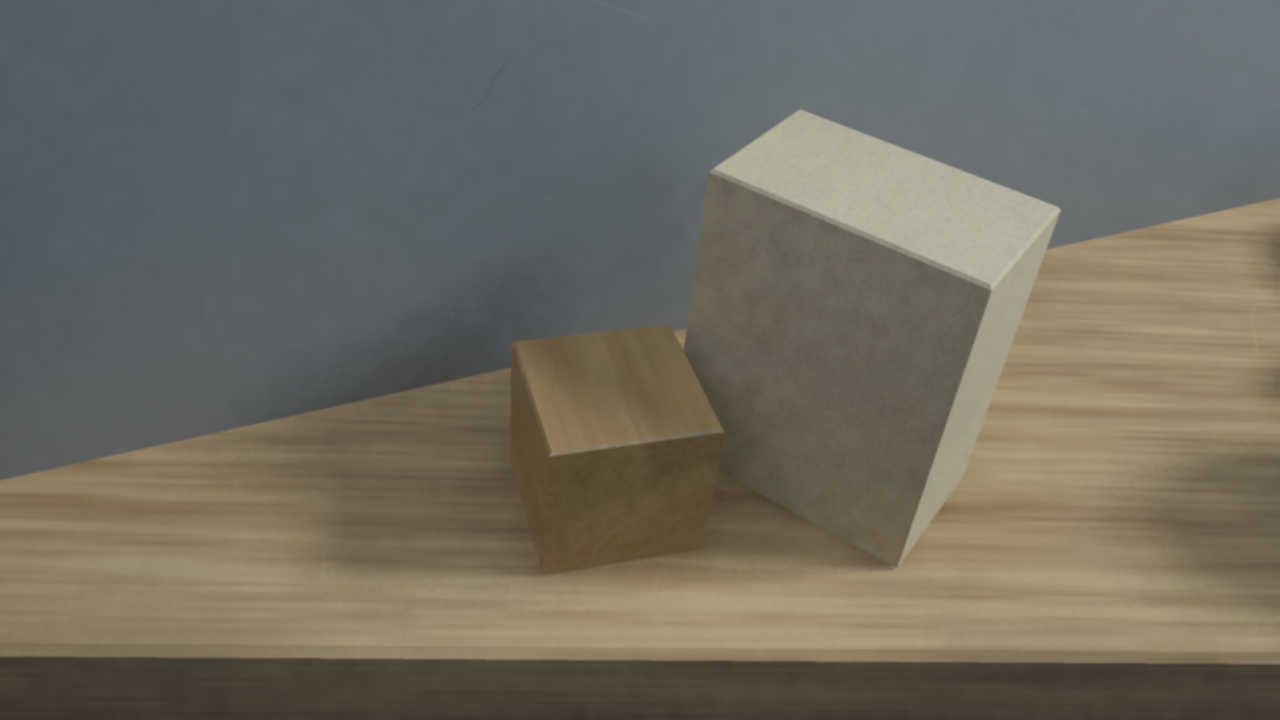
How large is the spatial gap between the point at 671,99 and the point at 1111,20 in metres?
0.151

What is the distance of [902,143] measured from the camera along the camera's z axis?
0.350 meters

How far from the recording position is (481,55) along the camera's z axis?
27.2 cm

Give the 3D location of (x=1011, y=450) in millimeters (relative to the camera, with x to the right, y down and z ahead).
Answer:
(105, 26, 327)

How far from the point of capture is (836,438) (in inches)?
10.98

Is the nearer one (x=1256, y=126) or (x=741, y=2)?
(x=741, y=2)

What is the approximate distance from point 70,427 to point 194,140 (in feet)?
0.274

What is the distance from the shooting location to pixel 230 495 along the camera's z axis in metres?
0.289

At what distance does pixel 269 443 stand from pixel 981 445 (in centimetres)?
19.6

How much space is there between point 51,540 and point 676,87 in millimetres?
189

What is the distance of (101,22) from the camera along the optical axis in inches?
9.13

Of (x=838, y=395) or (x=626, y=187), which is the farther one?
(x=626, y=187)

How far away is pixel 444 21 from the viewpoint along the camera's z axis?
0.863 ft

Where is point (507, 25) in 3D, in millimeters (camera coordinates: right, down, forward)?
(-31, -78, 270)

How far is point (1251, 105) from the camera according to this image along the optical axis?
16.27 inches

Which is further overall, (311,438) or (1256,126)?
(1256,126)

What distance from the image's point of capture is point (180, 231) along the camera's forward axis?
0.874 feet
